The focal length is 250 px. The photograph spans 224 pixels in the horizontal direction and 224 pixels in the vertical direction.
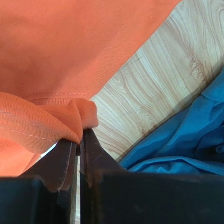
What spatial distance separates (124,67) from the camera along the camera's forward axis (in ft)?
0.746

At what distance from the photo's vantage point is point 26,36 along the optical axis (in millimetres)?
173

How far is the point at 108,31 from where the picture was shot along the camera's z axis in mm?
190

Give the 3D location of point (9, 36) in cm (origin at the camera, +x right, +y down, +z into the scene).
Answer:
(-7.4, -5.4, 16.9)

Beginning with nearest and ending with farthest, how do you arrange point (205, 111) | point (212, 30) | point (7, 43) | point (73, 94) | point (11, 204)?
point (11, 204) → point (7, 43) → point (73, 94) → point (212, 30) → point (205, 111)

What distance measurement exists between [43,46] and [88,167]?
128 millimetres

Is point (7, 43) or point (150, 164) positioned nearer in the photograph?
point (7, 43)

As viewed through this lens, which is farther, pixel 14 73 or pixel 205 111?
pixel 205 111

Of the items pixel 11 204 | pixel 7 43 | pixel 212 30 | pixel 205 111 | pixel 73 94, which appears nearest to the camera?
pixel 11 204

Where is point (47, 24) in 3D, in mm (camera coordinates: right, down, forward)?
(-47, -64, 174)

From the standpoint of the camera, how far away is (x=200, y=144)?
0.299 metres

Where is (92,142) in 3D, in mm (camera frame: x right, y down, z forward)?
(-9, 14, 111)

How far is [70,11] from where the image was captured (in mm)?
174

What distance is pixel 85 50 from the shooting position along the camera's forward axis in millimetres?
193

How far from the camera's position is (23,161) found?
0.220 metres

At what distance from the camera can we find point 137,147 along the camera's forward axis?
0.973 ft

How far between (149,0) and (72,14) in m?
0.059

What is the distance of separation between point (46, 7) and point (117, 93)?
0.108 meters

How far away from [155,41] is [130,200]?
0.208 m

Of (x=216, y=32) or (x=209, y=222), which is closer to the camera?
(x=209, y=222)

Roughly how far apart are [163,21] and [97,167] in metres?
0.168

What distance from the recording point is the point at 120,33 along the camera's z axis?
0.637 ft
